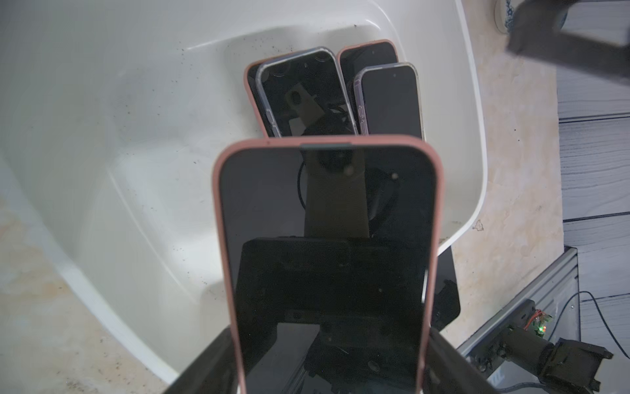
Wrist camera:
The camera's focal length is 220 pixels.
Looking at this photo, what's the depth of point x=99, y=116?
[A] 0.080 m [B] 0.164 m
B
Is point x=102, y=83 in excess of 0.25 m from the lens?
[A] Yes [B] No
B
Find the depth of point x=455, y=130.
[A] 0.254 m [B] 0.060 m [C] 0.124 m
A
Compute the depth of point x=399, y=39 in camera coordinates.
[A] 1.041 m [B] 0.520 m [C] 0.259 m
C
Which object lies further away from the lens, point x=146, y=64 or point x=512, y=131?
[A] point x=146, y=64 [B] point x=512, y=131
B
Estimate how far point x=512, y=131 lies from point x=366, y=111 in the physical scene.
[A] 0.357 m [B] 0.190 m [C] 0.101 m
A
